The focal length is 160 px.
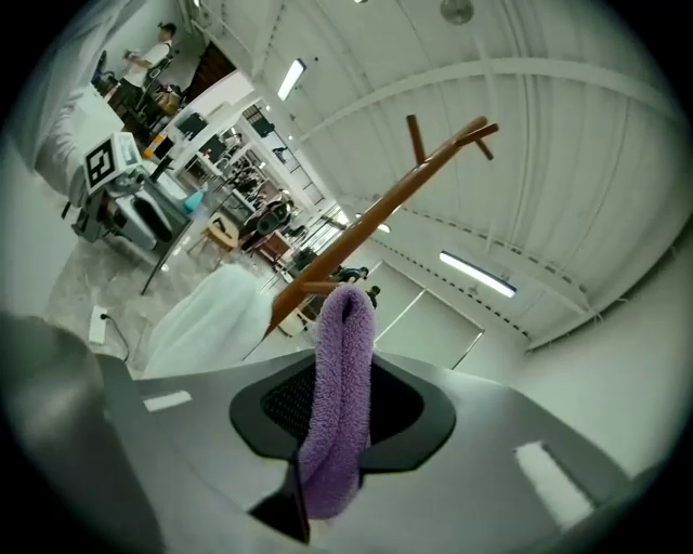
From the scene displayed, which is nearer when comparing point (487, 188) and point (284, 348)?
point (487, 188)

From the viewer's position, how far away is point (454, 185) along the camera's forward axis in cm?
159.0

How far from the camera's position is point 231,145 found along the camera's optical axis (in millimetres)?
2856

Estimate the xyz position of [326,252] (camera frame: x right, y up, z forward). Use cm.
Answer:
(-2.9, 2.6, 23.3)

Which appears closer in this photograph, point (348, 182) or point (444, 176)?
point (444, 176)

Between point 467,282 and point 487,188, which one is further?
point 467,282

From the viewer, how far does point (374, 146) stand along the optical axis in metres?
2.084

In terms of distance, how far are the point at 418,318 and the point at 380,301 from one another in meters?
1.090

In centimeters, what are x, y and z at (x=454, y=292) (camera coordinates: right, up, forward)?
(243.9, -49.5, 331.5)

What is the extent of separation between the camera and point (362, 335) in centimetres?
8.7

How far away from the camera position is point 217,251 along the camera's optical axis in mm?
2214

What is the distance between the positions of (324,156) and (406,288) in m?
3.846

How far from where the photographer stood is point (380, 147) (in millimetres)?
2015

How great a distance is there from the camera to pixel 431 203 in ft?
7.043

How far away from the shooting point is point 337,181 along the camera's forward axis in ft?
13.074

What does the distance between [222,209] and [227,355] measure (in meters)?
4.247

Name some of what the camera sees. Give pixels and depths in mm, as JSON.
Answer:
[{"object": "cloth", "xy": [338, 401], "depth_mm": 68}, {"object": "pole", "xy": [377, 219], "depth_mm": 234}]

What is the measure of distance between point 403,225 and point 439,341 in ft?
8.431
